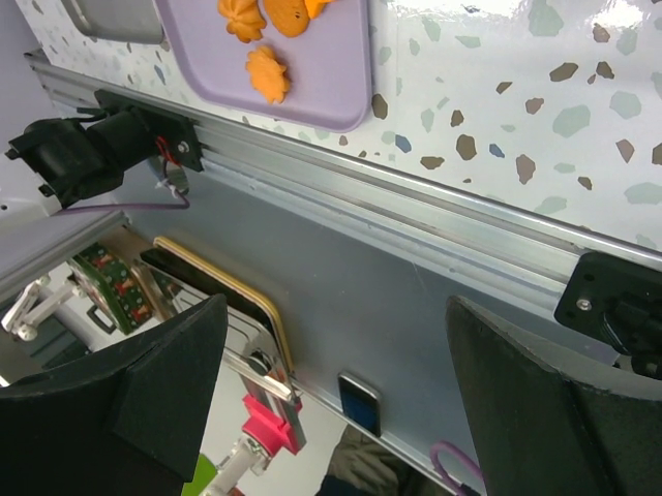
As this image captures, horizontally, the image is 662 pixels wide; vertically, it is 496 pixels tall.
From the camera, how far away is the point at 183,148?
483 mm

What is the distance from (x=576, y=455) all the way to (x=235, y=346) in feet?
2.438

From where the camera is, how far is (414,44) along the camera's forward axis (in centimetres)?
25.3

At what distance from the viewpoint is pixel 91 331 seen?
2.534 meters

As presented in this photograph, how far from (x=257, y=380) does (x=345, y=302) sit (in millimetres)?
399

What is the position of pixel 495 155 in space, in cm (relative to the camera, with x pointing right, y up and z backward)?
(10.3, 6.5, -26.5)

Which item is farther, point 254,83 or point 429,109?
point 254,83

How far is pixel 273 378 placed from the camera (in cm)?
76.9

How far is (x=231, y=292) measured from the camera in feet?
2.124

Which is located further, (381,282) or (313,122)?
(381,282)

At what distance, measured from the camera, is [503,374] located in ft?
0.323

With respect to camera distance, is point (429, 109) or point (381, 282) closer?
point (429, 109)

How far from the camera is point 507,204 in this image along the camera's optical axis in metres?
0.283

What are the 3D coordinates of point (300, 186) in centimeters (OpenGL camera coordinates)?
(-3.9, 6.8, -40.9)

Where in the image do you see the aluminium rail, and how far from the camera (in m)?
(434, 217), 0.327 m

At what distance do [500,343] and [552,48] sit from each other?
18.4 cm

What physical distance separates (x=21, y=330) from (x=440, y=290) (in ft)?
4.944

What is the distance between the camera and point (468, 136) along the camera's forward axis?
0.269 m
